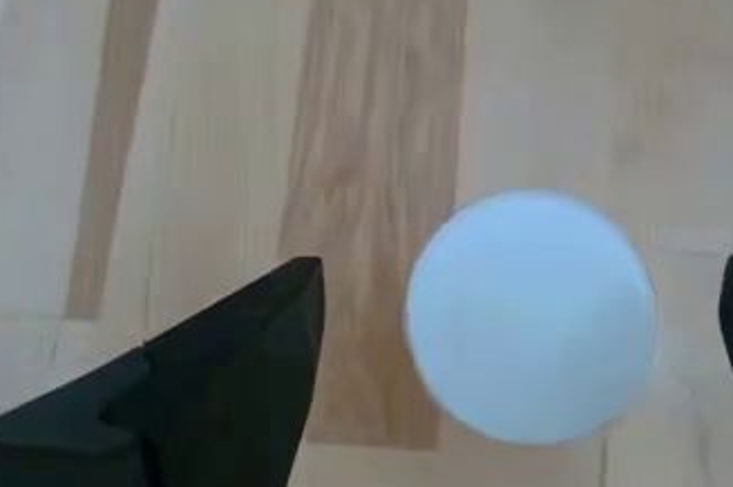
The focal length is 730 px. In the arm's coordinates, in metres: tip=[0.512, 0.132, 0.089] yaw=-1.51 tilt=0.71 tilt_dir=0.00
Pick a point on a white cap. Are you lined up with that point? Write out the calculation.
White cap: at (535, 311)
Spot straight below the gripper: (515, 314)
Error right in the picture: about 0.004 m
Error up in the picture: about 0.001 m
Picture right, in the arm's axes = (cos(yaw), sin(yaw)) = (cos(-1.51), sin(-1.51)) = (0.061, -0.998)
Picture up, in the arm's axes = (-sin(yaw), cos(yaw)) = (0.998, 0.061)
Move = error right * picture right + error up * picture up = 0.004 * (0.061, -0.998) + 0.001 * (0.998, 0.061) = (0.001, -0.004) m
Goal = tip + move = (0.512, 0.132) + (0.001, -0.004) = (0.513, 0.128) m
Length of the move = sqrt(0.001^2 + (-0.004)^2) = 0.004 m
Lined up (within 0.02 m)? 0.004 < 0.02, so yes
